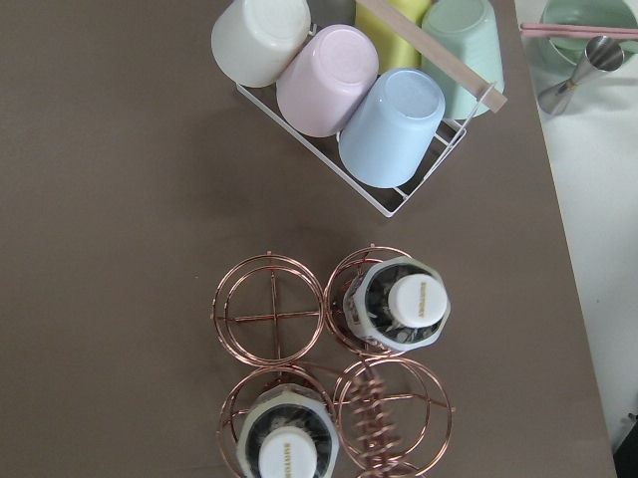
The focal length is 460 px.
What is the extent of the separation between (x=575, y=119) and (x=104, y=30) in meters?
0.609

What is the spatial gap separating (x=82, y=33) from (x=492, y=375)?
0.580m

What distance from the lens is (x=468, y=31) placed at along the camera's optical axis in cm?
39.1

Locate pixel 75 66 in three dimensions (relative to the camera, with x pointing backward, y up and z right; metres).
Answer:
(-0.513, 0.195, -0.271)

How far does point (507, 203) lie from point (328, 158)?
20.1cm

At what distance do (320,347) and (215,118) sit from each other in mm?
272

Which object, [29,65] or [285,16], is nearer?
[285,16]

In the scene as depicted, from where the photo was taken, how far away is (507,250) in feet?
1.622

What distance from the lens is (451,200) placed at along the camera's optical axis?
1.650 ft

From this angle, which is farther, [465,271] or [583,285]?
[583,285]

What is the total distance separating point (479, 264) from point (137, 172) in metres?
0.376

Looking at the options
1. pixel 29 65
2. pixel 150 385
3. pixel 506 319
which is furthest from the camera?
pixel 29 65

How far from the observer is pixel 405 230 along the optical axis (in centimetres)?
49.4

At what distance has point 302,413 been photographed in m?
0.330

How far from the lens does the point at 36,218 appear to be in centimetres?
47.7

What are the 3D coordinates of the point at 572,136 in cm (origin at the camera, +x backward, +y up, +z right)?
(-62.7, 14.2, 34.3)

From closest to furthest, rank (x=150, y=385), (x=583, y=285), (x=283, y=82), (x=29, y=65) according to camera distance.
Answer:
(x=283, y=82) → (x=150, y=385) → (x=29, y=65) → (x=583, y=285)

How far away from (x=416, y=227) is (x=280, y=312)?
169mm

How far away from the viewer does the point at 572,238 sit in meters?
0.596

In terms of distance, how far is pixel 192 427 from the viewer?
0.445 m

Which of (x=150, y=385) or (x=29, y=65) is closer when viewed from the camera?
(x=150, y=385)

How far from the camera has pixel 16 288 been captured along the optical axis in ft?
1.515

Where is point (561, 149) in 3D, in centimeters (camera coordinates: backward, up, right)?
(-62.3, 12.4, 32.6)
